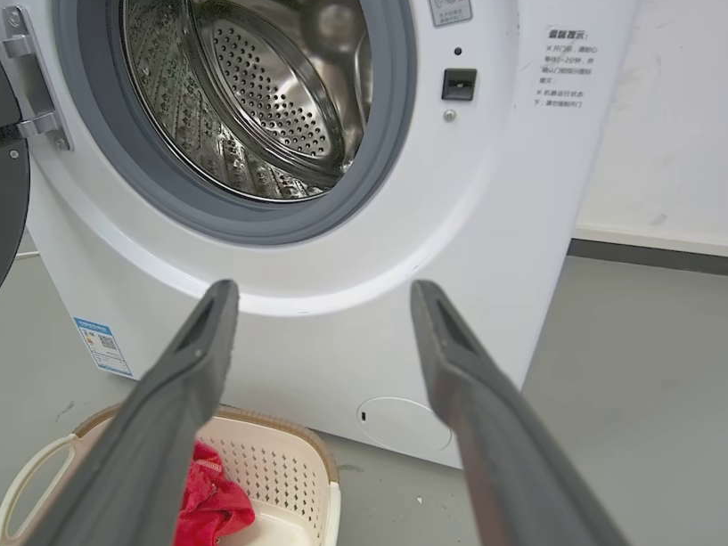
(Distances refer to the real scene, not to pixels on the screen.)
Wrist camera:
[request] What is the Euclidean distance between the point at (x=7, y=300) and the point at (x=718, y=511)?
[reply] about 50.5 inches
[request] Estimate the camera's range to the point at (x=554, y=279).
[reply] about 15.2 inches
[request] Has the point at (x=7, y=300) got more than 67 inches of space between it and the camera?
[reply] no
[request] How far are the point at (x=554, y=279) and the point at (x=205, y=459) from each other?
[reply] about 16.9 inches
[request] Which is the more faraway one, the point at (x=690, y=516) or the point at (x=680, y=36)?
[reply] the point at (x=680, y=36)
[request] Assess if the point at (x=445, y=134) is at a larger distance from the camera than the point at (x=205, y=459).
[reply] no
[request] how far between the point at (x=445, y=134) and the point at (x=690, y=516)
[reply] about 22.4 inches
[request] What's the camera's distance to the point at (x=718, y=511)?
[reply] about 22.6 inches
